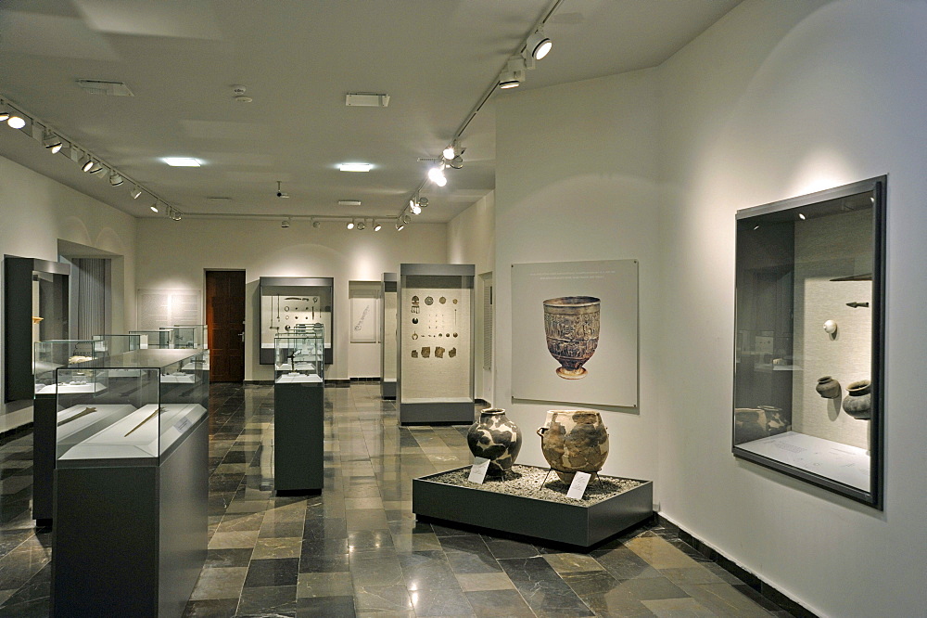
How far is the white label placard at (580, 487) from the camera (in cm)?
541.8
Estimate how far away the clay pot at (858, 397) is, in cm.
375.4
